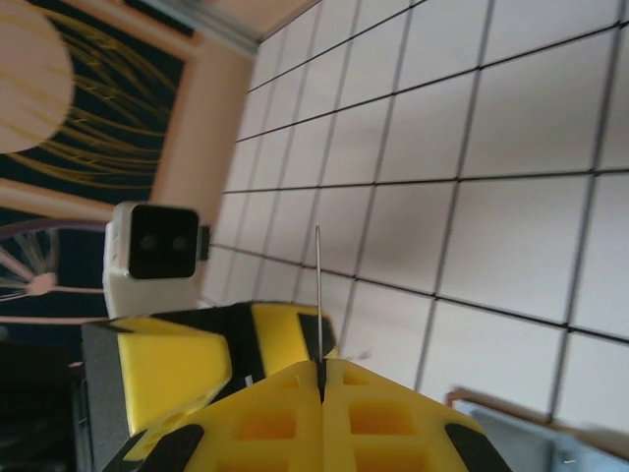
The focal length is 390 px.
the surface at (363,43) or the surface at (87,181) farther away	the surface at (87,181)
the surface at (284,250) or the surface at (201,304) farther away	the surface at (201,304)
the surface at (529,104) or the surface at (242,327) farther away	the surface at (529,104)
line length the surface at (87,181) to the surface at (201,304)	29.3 centimeters
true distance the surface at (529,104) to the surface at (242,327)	26.1 centimeters
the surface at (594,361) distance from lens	22.4 centimeters
